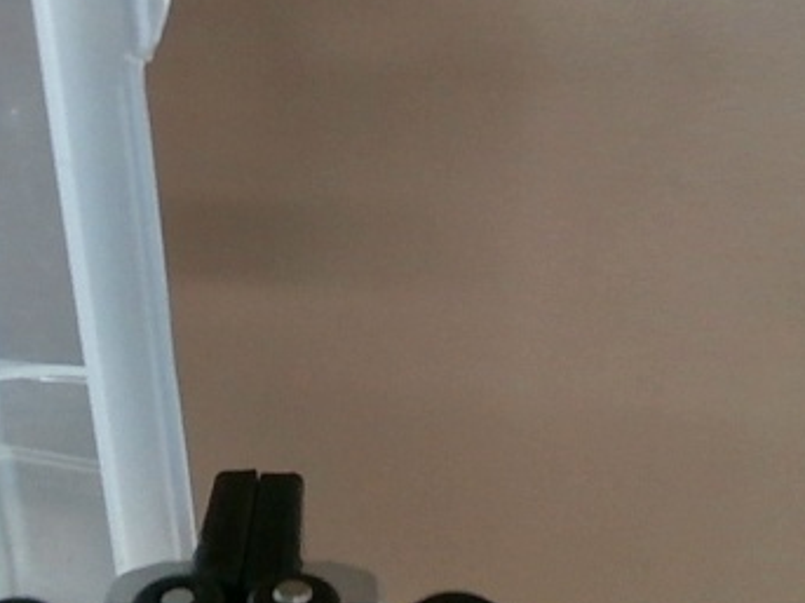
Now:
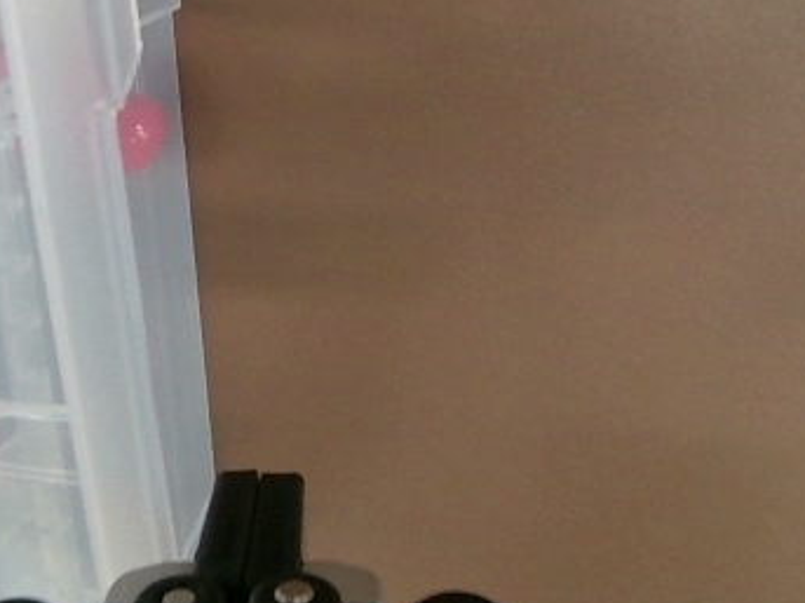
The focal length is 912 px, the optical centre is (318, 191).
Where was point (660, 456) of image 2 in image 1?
[384, 409]
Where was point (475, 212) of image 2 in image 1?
[206, 179]
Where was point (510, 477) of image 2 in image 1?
[255, 429]
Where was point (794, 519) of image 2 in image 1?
[505, 467]
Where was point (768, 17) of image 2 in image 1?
out of view
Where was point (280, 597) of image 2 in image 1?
on the gripper
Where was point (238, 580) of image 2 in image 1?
on the gripper
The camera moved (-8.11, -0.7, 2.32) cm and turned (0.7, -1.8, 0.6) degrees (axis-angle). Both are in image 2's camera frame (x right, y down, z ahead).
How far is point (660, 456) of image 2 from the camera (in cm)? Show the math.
Match in image 1: (384, 409)
Lens distortion: small
With the camera's turn undone = (384, 409) rotated by (-0.7, 1.8, -0.6) degrees = (415, 421)
Shift in x = 415 - 660 = -245 px
Pixels from centre = 415 - 318 = 97 px
Depth = (focal length * move right - pixels from centre * move ahead) / shift = (912 * (-8.11) - 97 * 2.32) / (-245) = (-7396.32 - 225.04) / (-245) = -7621.36 / (-245) = 31.1 cm
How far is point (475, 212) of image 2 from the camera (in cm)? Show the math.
Match in image 1: (206, 179)
Lens distortion: small
With the camera's turn undone = (206, 179) rotated by (-0.7, 1.8, -0.6) degrees = (235, 191)
Shift in x = 235 - 475 = -240 px
Pixels from centre = 235 - 318 = -83 px
Depth = (focal length * move right - pixels from centre * move ahead) / shift = (912 * (-8.11) - (-83) * 2.32) / (-240) = (-7396.32 - (-192.56)) / (-240) = -7203.76 / (-240) = 30.0 cm
